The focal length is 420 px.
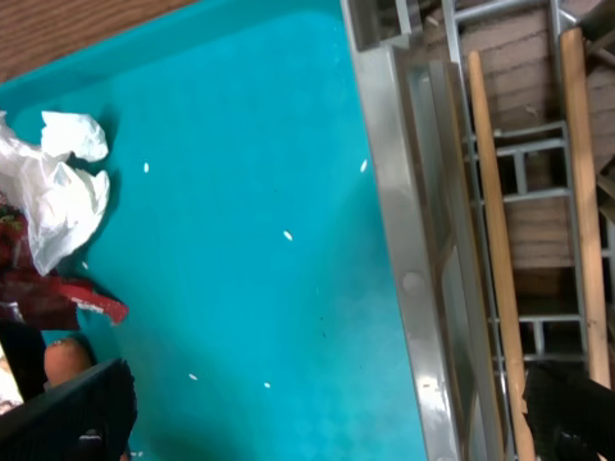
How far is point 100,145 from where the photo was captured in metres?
0.252

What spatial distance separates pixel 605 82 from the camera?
5.87 inches

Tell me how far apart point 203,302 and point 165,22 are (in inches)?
6.24

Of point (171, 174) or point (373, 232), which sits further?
point (171, 174)

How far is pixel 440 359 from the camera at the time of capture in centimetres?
10.0

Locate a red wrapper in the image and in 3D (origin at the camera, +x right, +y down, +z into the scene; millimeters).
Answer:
(1,258), at (-188, 17, 266)

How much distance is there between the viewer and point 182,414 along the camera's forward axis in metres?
0.303

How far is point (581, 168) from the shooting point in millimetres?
135

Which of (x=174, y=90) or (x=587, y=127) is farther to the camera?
(x=174, y=90)

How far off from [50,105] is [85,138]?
0.058 metres

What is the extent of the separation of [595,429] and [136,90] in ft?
0.835

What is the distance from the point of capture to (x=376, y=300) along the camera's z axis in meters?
0.213

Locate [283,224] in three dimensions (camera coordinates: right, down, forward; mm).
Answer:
(-12, -3, 224)

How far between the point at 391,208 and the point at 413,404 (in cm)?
16.5

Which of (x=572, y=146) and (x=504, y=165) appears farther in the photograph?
(x=504, y=165)

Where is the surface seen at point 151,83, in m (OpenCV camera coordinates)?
(-0.087, -0.082, 0.237)

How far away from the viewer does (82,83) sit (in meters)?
0.255

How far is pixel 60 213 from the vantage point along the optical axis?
25.9 cm
